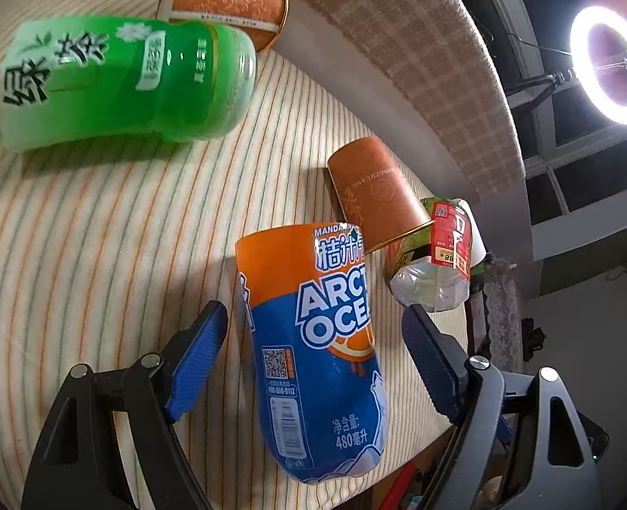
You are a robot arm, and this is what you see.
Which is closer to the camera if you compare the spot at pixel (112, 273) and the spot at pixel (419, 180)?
the spot at pixel (112, 273)
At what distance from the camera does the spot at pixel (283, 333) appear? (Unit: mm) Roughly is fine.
approximately 103 mm
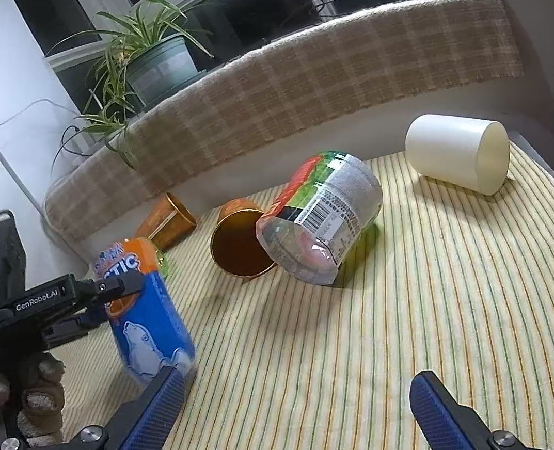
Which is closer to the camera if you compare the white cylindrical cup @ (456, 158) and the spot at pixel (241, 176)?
the white cylindrical cup @ (456, 158)
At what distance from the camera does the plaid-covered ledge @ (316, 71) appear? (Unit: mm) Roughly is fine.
approximately 376 mm
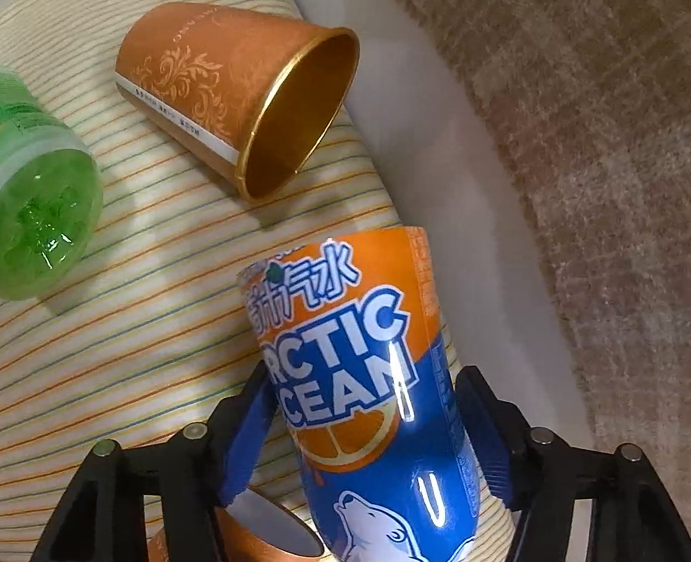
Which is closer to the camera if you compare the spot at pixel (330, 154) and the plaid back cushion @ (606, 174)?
the plaid back cushion @ (606, 174)
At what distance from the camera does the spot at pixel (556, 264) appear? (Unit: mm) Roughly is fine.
approximately 84 mm
